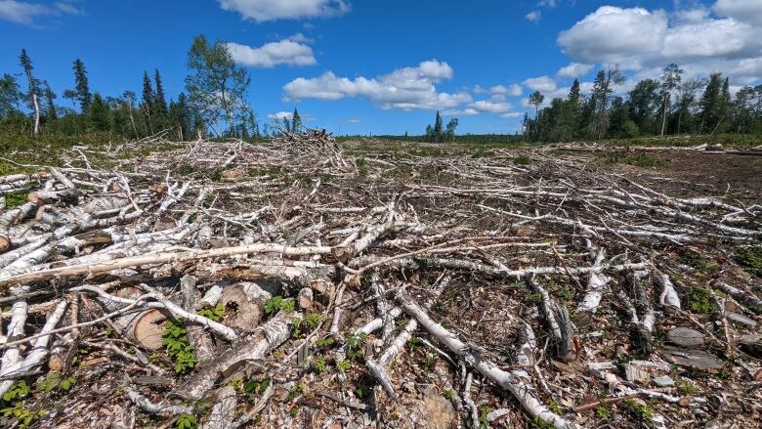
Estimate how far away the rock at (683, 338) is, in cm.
344.5
